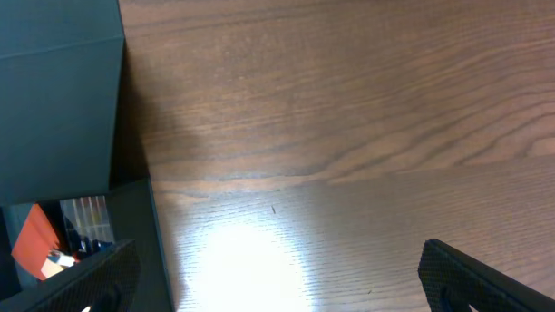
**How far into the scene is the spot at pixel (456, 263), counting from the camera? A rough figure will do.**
About 3 inches

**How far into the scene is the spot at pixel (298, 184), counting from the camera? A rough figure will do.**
About 14 inches

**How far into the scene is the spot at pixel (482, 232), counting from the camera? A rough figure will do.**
About 13 inches

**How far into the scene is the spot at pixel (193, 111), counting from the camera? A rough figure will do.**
About 13 inches

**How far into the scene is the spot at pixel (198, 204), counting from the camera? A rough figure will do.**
About 14 inches

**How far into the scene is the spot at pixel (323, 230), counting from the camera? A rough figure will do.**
About 14 inches

